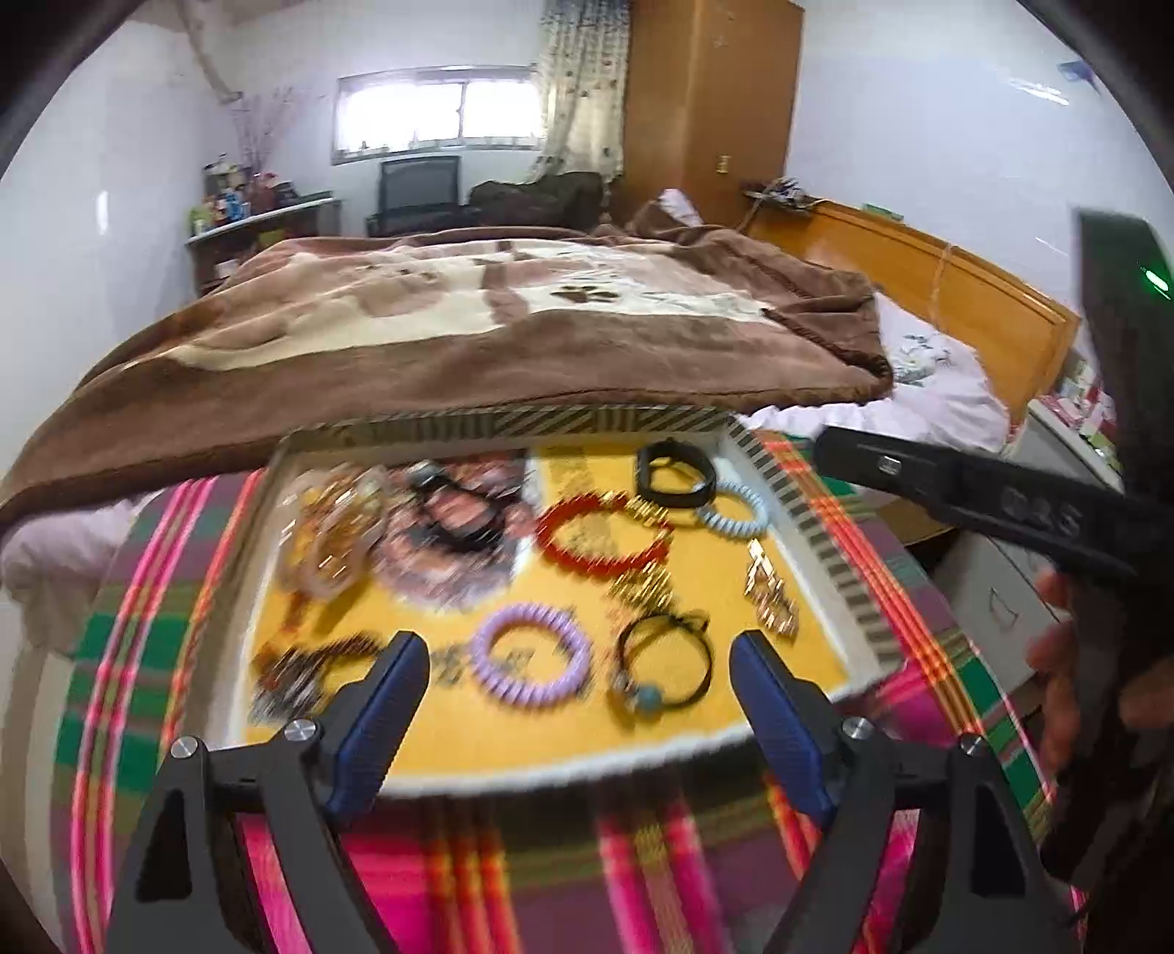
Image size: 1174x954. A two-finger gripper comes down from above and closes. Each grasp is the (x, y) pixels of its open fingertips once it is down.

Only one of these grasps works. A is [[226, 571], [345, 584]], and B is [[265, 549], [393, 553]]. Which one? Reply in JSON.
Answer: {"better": "B", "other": "blocked"}

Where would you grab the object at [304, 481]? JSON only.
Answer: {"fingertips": [[279, 538], [383, 547]]}

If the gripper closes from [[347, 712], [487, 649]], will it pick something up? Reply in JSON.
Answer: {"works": false, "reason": "finger_hits_object"}

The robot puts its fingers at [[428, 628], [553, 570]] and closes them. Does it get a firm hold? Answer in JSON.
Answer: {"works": false, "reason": "misses"}

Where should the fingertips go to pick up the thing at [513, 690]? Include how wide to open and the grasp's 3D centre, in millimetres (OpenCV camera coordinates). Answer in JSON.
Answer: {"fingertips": [[511, 728], [539, 595]], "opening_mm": 71, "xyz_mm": [-25, 65, 197]}

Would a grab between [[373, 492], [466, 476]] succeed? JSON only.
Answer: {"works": false, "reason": "slips"}

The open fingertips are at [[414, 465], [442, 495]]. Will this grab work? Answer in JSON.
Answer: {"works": true}

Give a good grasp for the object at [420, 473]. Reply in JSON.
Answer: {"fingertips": [[390, 465], [451, 505]]}

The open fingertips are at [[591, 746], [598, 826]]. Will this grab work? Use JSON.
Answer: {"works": true}

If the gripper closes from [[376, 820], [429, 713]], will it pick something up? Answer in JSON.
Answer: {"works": false, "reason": "off_balance"}

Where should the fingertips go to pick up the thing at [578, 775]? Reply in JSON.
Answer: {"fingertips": [[565, 757], [579, 820]]}

